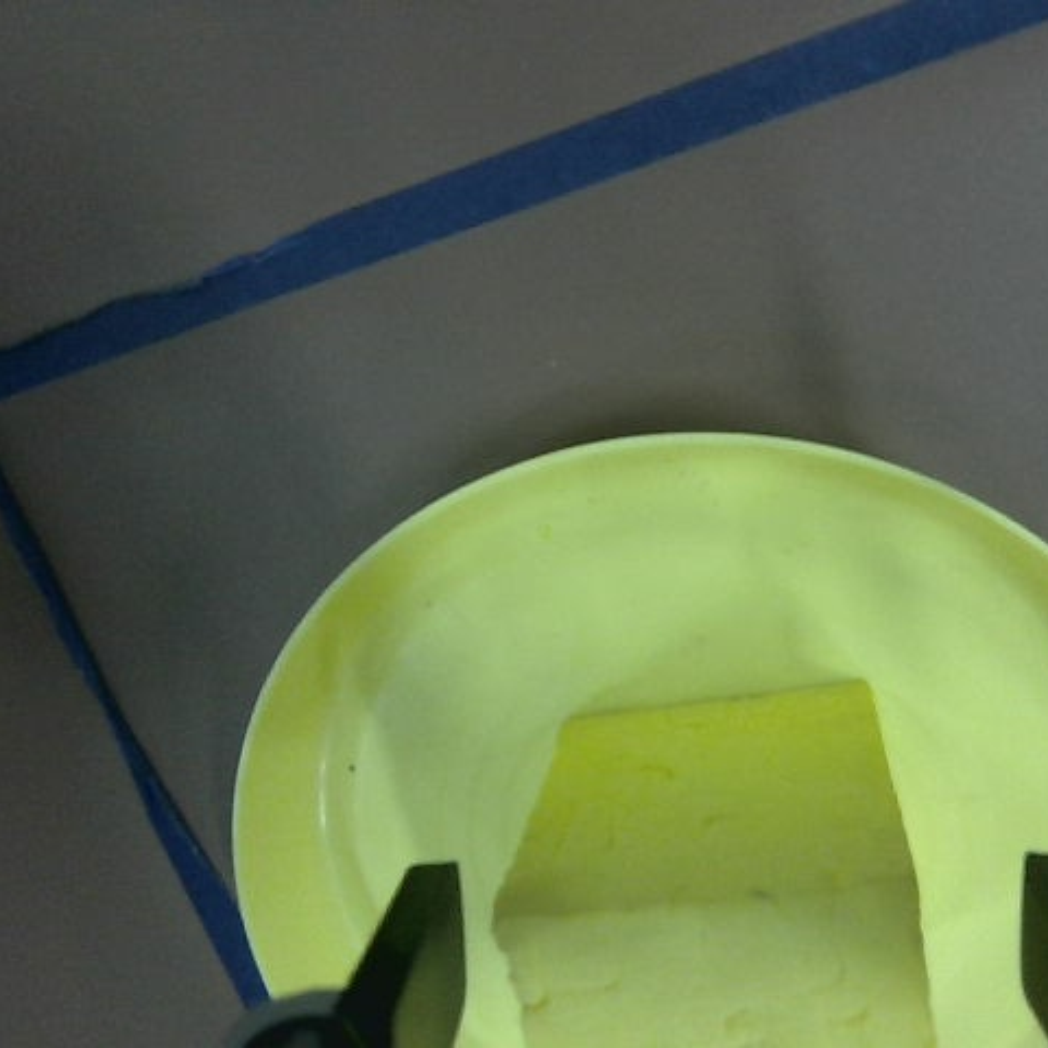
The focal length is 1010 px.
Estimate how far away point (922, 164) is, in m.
0.172
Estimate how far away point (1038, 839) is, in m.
0.203
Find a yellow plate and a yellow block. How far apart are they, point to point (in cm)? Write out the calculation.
Yellow plate: pixel (374, 653), depth ≈ 20.0 cm
Yellow block: pixel (723, 808), depth ≈ 16.7 cm
Gap across the image ≈ 7.0 cm
Depth gap = 20.0 - 16.7 = 3.3 cm
Total distance = sqrt(gap across the image^2 + depth gap^2) = sqrt(7.0^2 + 3.3^2) = 7.7 cm
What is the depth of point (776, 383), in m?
0.185
